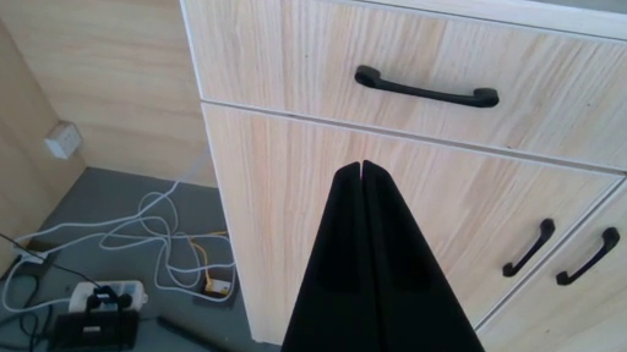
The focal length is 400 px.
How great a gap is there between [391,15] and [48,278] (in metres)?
1.21

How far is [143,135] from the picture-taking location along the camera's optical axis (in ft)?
4.00

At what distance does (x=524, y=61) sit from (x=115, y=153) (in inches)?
49.69

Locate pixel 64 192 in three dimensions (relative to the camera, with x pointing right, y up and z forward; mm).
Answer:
(-758, -53, 1296)

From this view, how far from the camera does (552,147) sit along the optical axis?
0.36 metres

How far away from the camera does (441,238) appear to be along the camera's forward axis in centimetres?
50.7

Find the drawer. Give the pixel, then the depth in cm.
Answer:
(309, 49), 35.1 cm

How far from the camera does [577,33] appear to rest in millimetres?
287

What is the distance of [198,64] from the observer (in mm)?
392

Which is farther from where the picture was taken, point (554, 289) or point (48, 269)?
point (48, 269)

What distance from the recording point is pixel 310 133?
418 millimetres

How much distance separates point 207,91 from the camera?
412mm

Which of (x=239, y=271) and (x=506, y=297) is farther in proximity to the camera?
(x=239, y=271)

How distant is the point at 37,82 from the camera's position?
44.61 inches

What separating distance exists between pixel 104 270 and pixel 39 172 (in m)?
0.33

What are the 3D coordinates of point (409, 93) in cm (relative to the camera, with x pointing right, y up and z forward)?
(8.3, 6.9, 34.1)

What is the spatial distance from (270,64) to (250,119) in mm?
71

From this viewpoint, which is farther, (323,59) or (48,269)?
(48,269)
